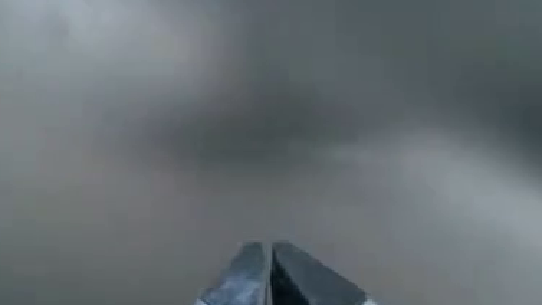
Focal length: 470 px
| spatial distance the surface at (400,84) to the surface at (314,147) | 4 centimeters |
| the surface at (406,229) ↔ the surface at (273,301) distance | 13 centimeters |
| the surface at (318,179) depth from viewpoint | 20 centimeters |
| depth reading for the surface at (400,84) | 19 centimeters |
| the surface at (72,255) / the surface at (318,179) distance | 11 centimeters |
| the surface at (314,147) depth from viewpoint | 20 centimeters |
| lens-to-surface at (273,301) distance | 9 centimeters |
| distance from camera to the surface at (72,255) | 20 centimeters |
